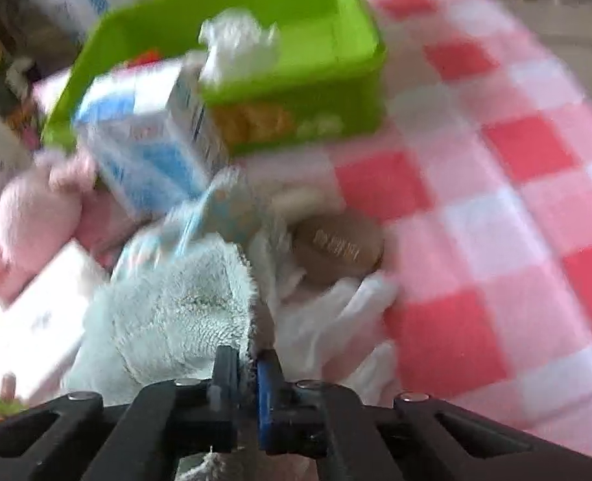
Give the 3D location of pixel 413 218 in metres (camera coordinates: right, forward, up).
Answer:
(0.070, 0.283, 0.013)

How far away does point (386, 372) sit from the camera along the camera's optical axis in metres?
0.222

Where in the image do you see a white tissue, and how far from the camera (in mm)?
(240, 41), 296 mm

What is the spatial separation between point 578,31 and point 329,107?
87.7cm

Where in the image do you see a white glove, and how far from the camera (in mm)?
(341,323), 237 mm

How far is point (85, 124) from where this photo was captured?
0.241 m

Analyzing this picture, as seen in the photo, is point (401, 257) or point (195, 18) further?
point (195, 18)

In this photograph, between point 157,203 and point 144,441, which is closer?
point 144,441

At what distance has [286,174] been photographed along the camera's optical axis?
32.6 centimetres

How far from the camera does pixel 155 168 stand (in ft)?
0.878

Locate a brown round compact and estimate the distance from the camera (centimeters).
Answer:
(338, 245), 27.2 centimeters

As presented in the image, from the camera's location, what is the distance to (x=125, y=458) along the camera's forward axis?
64 millimetres

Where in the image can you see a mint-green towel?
(172, 316)

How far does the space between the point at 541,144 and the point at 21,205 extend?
14.00 inches

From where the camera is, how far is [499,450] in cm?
7.2

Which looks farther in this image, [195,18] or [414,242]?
[195,18]

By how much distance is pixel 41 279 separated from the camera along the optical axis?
0.276 meters

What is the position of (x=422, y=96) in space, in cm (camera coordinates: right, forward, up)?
(9.7, 34.5, 10.7)

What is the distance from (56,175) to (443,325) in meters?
0.272

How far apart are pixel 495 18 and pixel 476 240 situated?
0.848 feet

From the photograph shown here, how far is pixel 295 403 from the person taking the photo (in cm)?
9.6
